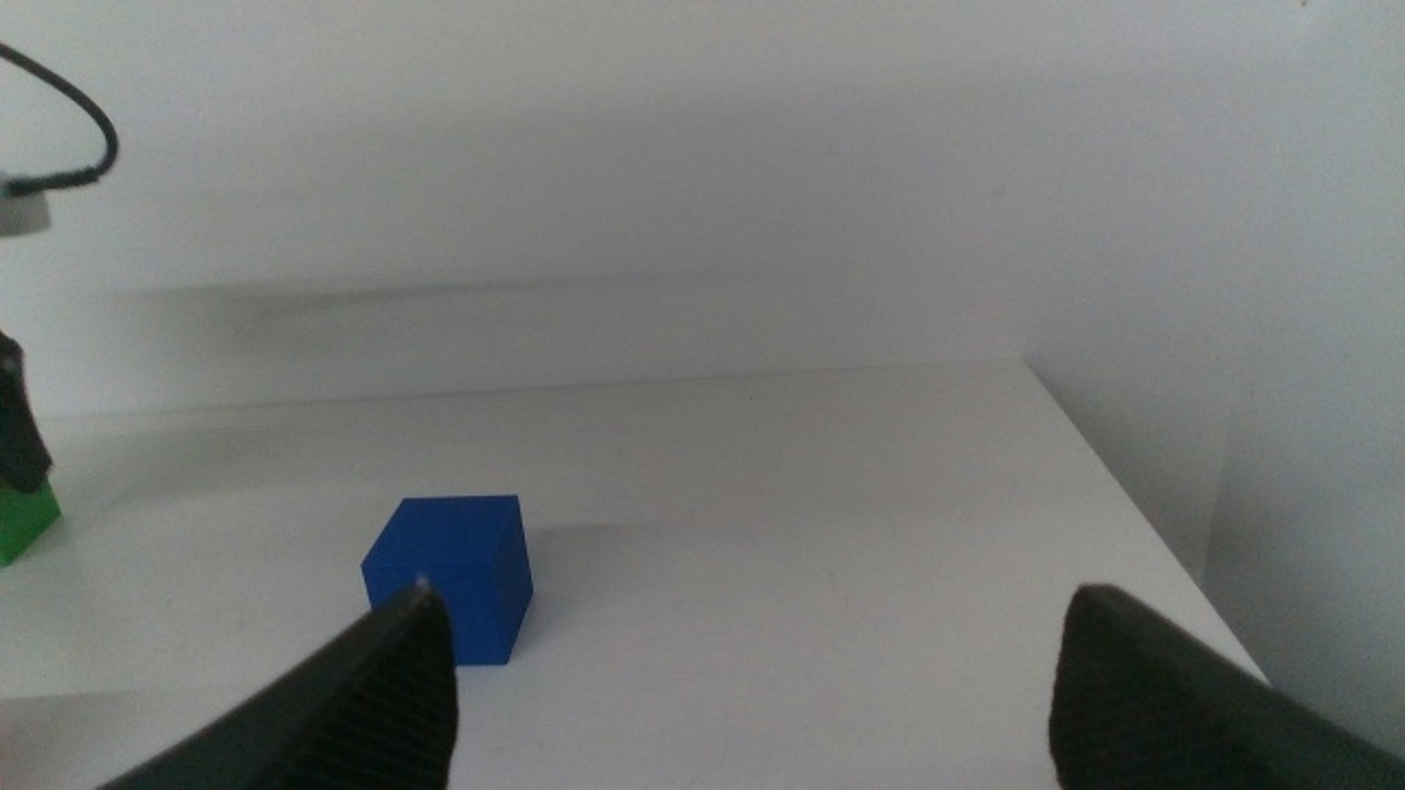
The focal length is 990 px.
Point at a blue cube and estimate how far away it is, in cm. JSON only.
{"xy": [451, 538], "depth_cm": 40.1}
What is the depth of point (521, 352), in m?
0.66
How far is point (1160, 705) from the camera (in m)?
0.09
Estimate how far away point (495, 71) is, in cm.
58.3
